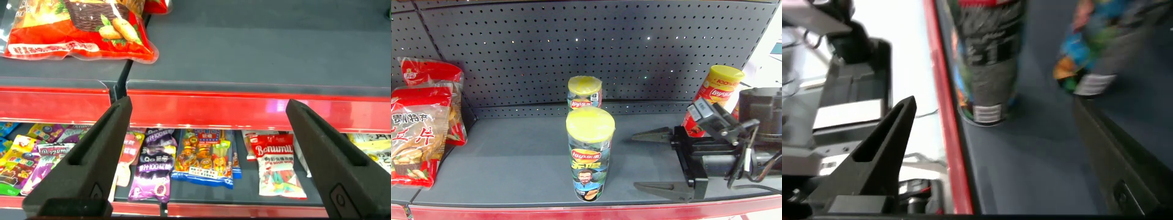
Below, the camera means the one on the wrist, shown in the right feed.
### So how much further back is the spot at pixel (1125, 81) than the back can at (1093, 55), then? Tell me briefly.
Something like 0.055 m.

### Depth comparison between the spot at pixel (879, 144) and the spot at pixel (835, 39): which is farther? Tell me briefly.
The spot at pixel (835, 39).

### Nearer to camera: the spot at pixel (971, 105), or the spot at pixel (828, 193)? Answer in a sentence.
The spot at pixel (828, 193) is nearer the lens.

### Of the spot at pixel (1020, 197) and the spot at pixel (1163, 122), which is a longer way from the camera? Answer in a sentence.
It would be the spot at pixel (1163, 122).

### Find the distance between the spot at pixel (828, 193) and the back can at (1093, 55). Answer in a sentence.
I get 0.216 m.

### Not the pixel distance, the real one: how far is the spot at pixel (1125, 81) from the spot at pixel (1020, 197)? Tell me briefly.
Looks like 0.194 m.

